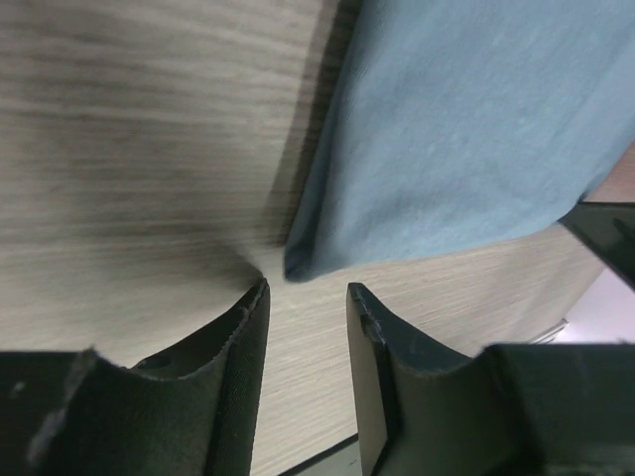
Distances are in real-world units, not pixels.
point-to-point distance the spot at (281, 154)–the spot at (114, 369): 9.0 cm
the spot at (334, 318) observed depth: 19.8 cm
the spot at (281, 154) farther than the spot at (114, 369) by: 8.1 cm
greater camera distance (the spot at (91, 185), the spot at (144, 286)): the spot at (144, 286)
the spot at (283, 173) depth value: 12.3 cm
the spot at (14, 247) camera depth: 9.0 cm
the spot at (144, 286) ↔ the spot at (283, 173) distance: 5.5 cm
